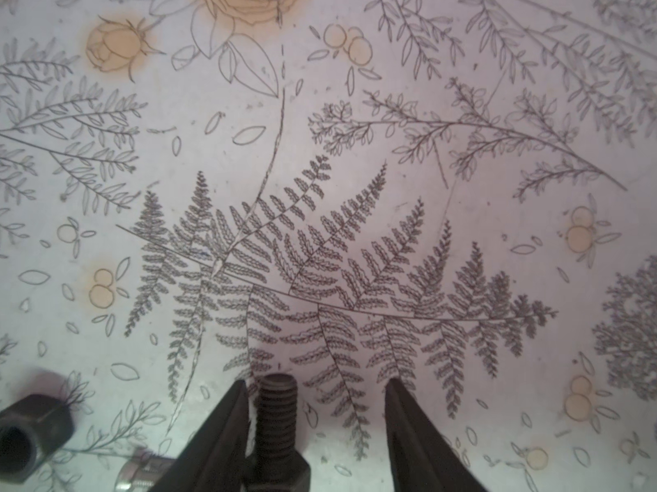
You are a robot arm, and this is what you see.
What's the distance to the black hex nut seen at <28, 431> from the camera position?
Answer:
The camera is 9 cm from the black hex nut seen at <28, 431>.
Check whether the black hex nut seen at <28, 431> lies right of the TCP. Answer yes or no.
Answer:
no
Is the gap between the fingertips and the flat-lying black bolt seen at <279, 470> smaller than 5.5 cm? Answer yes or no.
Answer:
yes
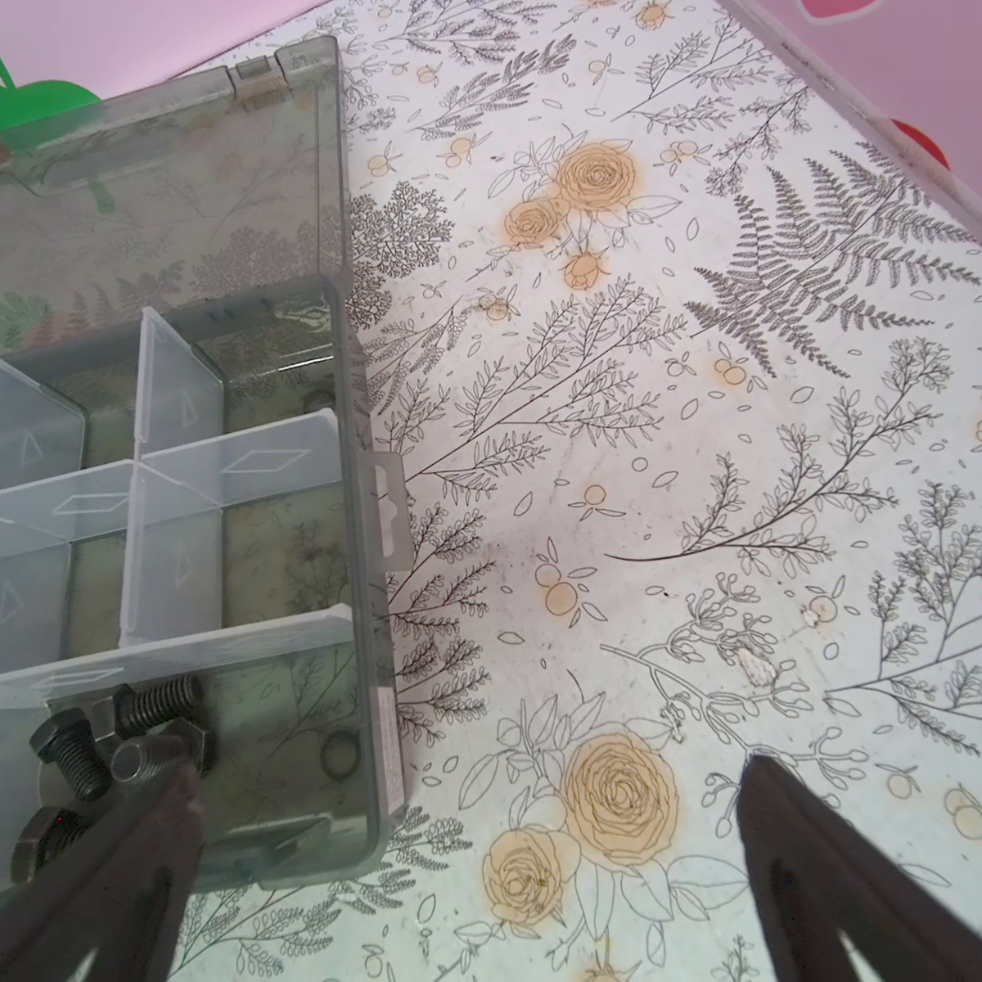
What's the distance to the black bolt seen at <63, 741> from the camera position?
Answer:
The camera is 20 cm from the black bolt seen at <63, 741>.
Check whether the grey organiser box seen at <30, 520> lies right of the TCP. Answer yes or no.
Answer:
no
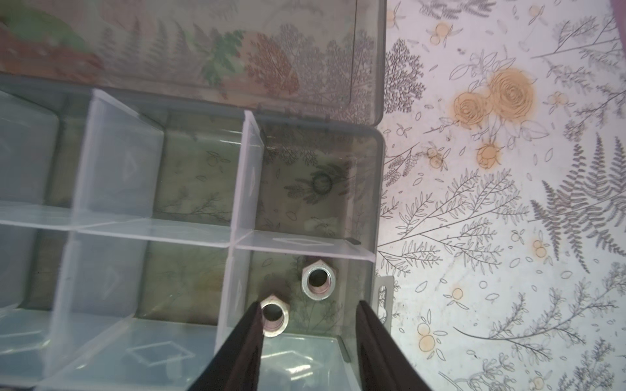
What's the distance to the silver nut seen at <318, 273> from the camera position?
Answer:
The camera is 16 cm from the silver nut seen at <318, 273>.
